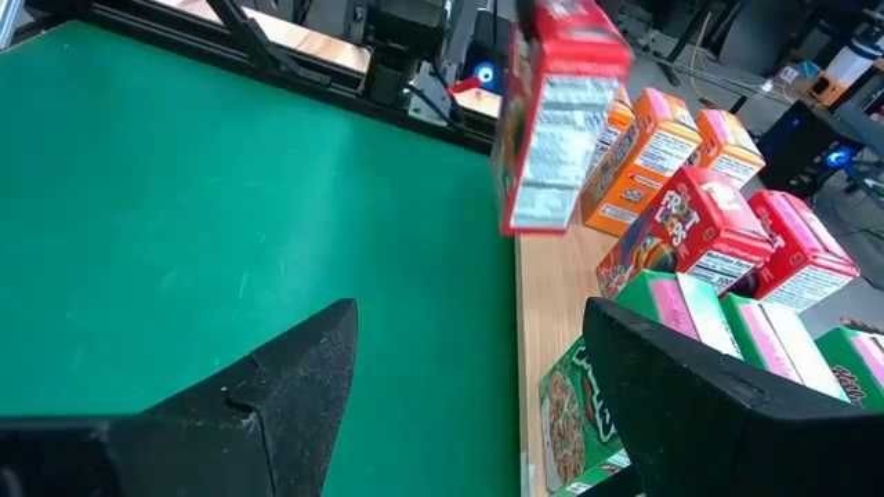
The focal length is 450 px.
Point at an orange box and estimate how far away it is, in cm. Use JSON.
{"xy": [655, 147], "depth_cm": 37.3}
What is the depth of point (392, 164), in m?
0.492
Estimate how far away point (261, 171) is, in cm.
42.4
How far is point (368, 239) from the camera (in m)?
0.405
